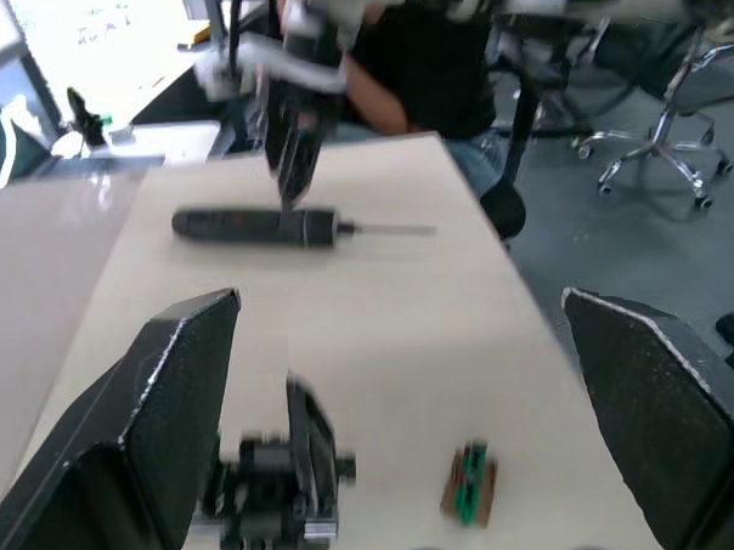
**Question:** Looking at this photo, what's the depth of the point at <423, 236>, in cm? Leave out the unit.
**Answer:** 47.4

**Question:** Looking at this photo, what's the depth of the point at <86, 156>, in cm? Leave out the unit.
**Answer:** 105.7

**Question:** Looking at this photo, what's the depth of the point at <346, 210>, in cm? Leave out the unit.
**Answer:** 51.7

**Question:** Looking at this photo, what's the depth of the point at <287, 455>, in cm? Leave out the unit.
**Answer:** 21.9

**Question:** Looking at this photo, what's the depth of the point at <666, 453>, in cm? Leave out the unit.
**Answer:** 7.0

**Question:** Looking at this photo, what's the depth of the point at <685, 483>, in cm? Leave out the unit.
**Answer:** 6.6

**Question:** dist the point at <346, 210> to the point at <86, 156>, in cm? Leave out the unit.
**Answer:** 83.1

